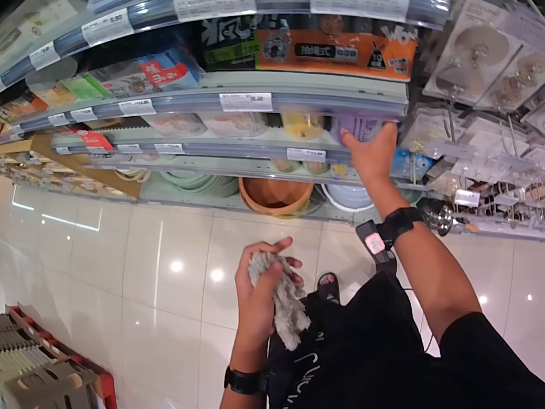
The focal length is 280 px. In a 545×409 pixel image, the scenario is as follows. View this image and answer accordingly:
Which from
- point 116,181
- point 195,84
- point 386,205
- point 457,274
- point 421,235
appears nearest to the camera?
point 457,274

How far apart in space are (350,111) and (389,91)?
0.130 m

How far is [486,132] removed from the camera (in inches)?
17.17

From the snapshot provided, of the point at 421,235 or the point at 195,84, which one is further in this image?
the point at 195,84

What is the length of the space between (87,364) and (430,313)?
2.237m

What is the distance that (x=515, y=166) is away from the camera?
0.482m

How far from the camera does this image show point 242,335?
0.335 meters

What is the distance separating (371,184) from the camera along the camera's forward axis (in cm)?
40.5

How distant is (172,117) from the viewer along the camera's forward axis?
1.982ft

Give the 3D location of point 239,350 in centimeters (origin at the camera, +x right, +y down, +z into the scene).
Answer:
(-4.9, 19.5, 33.7)

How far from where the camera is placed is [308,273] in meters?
1.403

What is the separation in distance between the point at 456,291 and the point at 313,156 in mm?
438

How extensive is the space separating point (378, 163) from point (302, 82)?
0.181 metres

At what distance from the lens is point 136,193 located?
1418 mm

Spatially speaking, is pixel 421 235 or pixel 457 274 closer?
pixel 457 274

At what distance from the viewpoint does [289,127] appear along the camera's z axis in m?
0.619

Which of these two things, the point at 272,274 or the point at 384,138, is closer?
the point at 272,274

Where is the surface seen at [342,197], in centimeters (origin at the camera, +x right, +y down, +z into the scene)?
(26.7, -2.8, 103.9)

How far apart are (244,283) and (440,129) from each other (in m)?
0.480

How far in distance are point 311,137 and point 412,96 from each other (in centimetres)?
25.1

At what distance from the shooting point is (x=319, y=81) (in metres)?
0.419

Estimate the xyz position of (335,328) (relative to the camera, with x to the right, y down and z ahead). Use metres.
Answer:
(0.115, 0.236, 0.483)

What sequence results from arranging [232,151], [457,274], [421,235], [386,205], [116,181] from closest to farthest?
[457,274] → [421,235] → [386,205] → [232,151] → [116,181]
